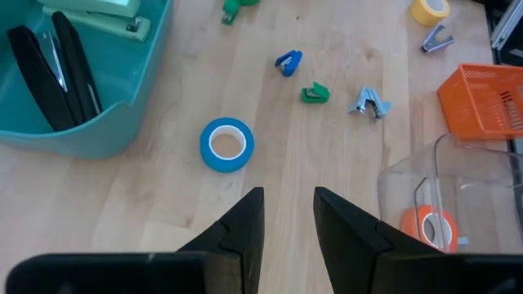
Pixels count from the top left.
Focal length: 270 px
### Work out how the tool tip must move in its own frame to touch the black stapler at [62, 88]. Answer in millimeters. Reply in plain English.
Measured from the fingertips in the end effector's frame, the black stapler at [62, 88] lies 222 millimeters left, 22 millimeters up and 183 millimeters forward.

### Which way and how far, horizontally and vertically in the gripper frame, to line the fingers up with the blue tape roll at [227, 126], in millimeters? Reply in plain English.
To line the gripper up with the blue tape roll at [227, 126] in its own frame, it should move 53 millimeters left and 25 millimeters down.

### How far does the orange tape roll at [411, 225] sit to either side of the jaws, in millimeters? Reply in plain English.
The off-center distance of the orange tape roll at [411, 225] from the gripper centerline is 177 millimeters right.

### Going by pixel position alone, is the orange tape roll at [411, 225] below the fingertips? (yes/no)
Yes.

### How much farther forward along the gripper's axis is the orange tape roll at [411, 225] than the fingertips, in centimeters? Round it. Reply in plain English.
The remaining forward travel before the fingers are even with the orange tape roll at [411, 225] is 18 centimeters.

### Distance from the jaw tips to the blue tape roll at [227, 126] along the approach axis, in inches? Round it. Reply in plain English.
The forward distance from the fingertips along the tool axis to the blue tape roll at [227, 126] is 8 inches.

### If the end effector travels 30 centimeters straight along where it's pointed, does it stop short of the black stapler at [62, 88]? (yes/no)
no

